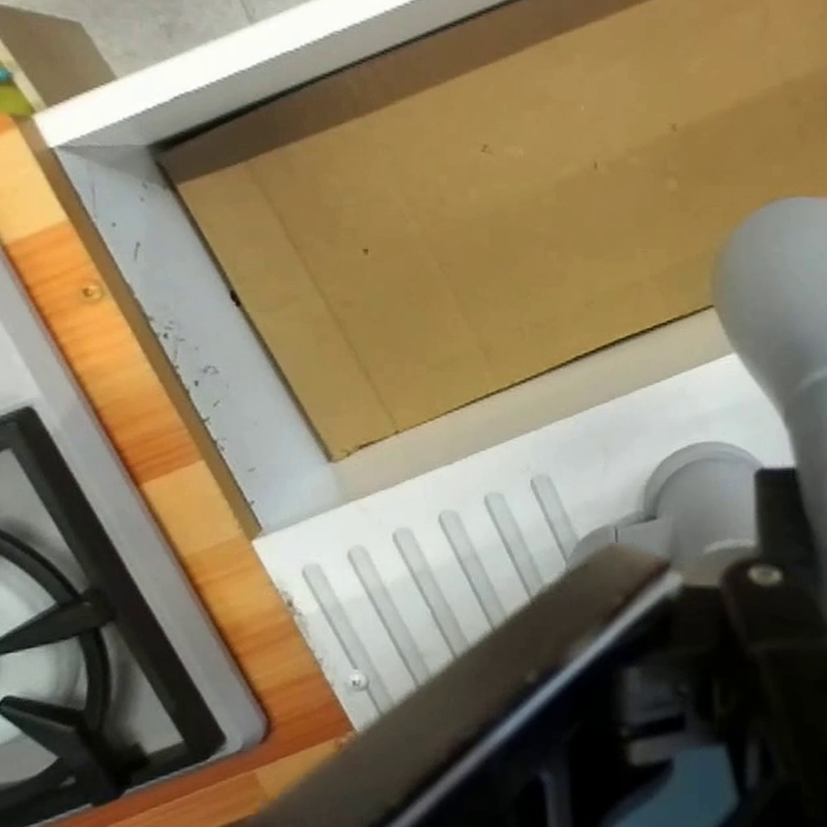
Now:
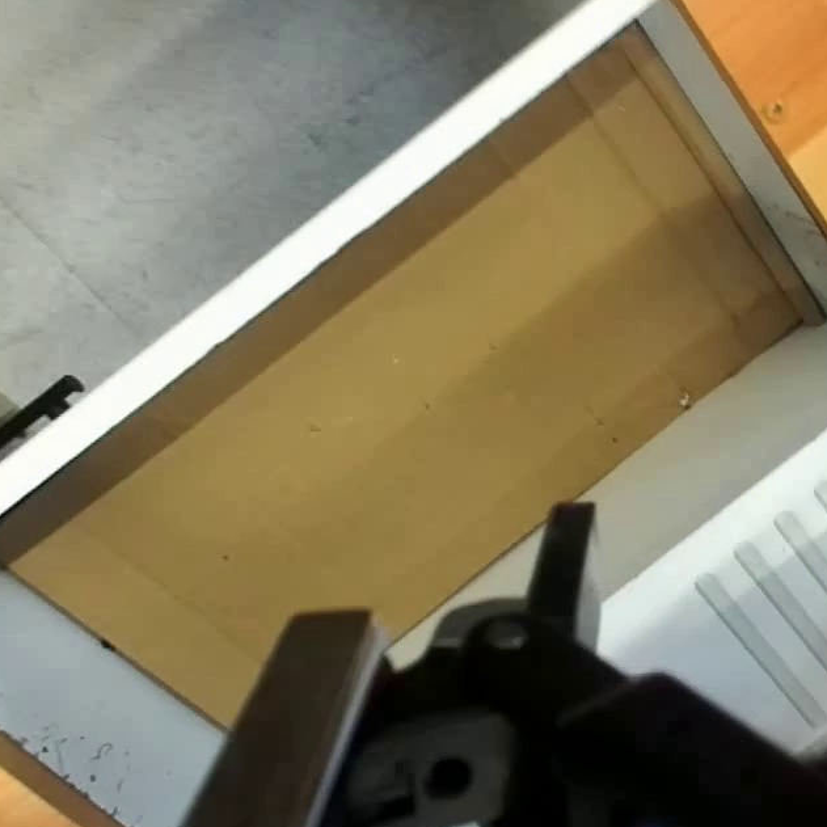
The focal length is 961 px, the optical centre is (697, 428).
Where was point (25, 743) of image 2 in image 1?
[152, 321]
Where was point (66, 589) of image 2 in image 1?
[218, 228]
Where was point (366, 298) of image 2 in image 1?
[577, 37]
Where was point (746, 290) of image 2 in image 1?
out of view
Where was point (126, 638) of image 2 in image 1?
[253, 297]
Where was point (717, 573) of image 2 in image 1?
out of view
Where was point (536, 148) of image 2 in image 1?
out of view
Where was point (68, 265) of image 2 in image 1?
hidden
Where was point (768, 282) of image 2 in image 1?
out of view
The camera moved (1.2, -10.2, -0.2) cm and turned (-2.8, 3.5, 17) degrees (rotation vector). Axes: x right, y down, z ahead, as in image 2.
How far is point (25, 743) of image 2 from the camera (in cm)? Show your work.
Match in image 1: (152, 321)
Lens distortion: small
Without the rotation = (152, 321) rotated by (2.8, -3.5, -17) degrees = (56, 449)
Parallax in y = 449 - 743 = -294 px
Pixels from centre = 449 - 428 = 21 px
Depth = (focal length * move down - pixels from centre * move ahead) / parallax = (961 * (-10.2) - 21 * (-0.2)) / (-294) = (-9802.2 - (-4.2)) / (-294) = -9798 / (-294) = 33.3 cm
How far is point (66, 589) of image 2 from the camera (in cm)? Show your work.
Match in image 1: (218, 228)
Lens distortion: small
Without the rotation = (218, 228) rotated by (2.8, -3.5, -17) degrees = (92, 336)
Parallax in y = 336 - 589 = -253 px
Pixels from centre = 336 - 428 = -92 px
Depth = (focal length * move down - pixels from centre * move ahead) / parallax = (961 * (-10.2) - (-92) * (-0.2)) / (-253) = (-9802.2 - 18.4) / (-253) = -9820.6 / (-253) = 38.8 cm
